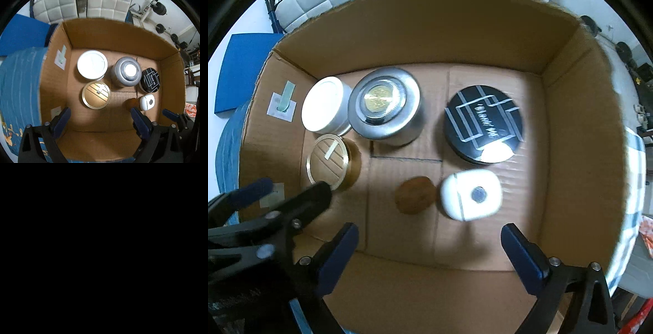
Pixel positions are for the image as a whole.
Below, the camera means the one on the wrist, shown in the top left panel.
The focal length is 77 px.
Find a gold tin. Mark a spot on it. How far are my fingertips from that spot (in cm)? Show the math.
Where the fingertips would meet: at (100, 105), depth ≈ 13.1 cm
Gold tin: at (96, 94), depth ≈ 16.6 cm
Ahead = object depth − fingertip depth = 16.6 − 13.1 = 3.5 cm
Right of the fingertips ≈ -0.8 cm
Down from the fingertips ≈ -1.4 cm
Distance = √(ahead² + right² + down²) = √(3.5² + (-0.8)² + (-1.4)²) = 3.9 cm
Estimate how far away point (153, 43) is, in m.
0.144
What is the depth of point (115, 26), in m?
0.119
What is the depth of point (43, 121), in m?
0.085
